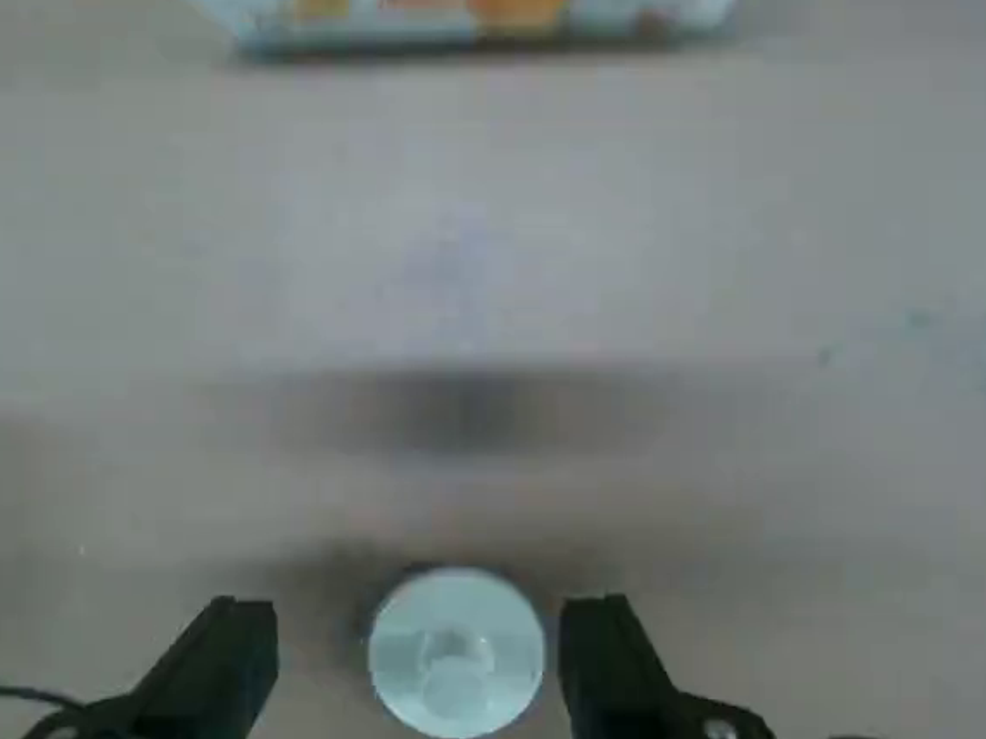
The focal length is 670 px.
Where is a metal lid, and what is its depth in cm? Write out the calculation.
Location: (455, 655)
Opposite edges: (366, 654), (546, 654)
Apparent size = 546 - 366 = 180 px
Actual size ≈ 6.2 cm
Depth = focal length * actual size / apparent size = 670 * 6.2 / 180 = 23.1 cm
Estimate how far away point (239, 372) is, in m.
0.226
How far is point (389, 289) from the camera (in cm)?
22.2
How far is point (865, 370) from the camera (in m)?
0.223
